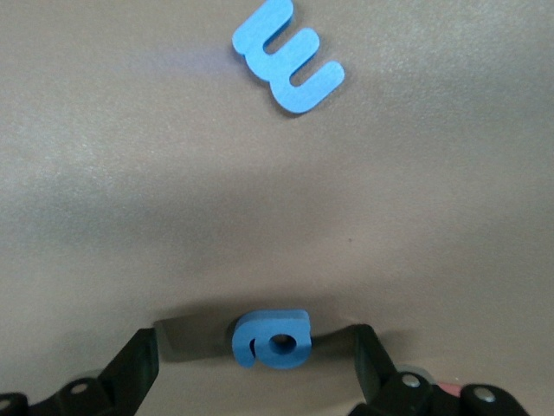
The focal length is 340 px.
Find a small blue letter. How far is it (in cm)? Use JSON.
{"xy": [275, 68], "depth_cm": 11.3}
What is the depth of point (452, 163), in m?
0.125
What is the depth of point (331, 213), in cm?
13.1
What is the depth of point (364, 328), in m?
0.141
